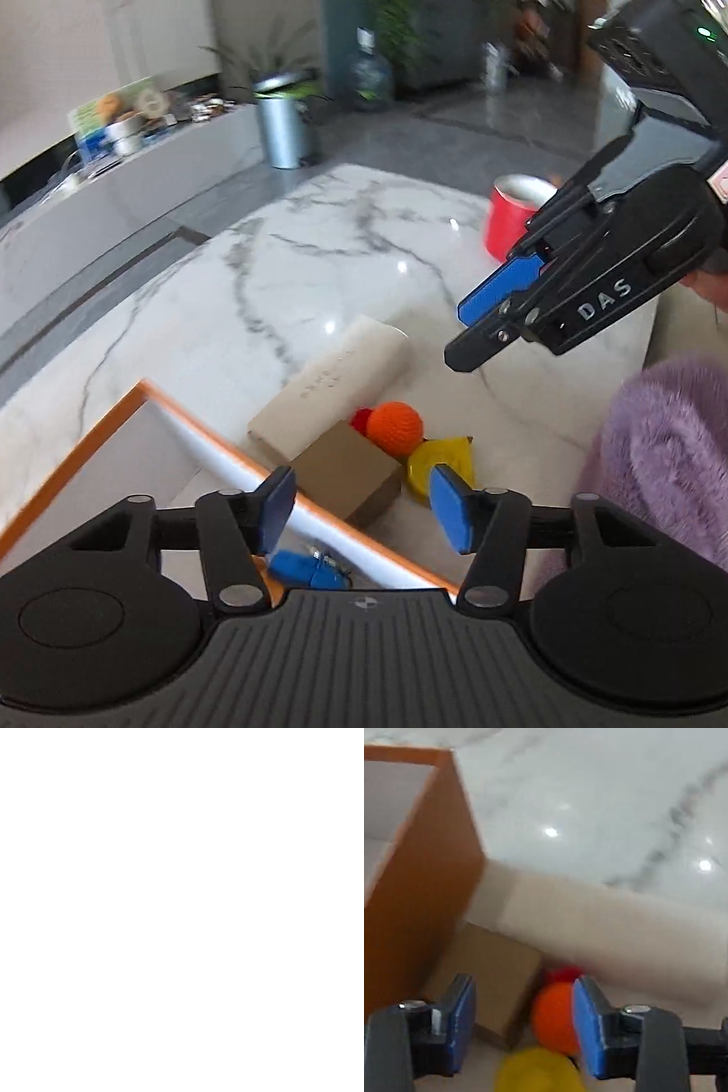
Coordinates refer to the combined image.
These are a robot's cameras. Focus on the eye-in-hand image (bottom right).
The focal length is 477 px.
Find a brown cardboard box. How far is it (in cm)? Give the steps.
Position in the image: (494, 984)
Opposite edges: (437, 963), (529, 1003)
Size in pixels = √((529 - 437)² + (1003 - 963)²) = 100 px
Actual size ≈ 5.8 cm
Depth = focal length · actual size / size in pixels = 477 · 5.8 / 100 = 27.7 cm
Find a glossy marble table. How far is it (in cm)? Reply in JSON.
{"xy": [661, 777], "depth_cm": 40.1}
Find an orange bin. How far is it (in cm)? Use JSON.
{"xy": [407, 890], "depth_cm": 24.8}
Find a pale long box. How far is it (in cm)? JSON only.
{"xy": [616, 937], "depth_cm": 28.2}
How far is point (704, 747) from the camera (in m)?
0.416
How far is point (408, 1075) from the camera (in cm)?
7.0
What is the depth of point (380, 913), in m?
0.229
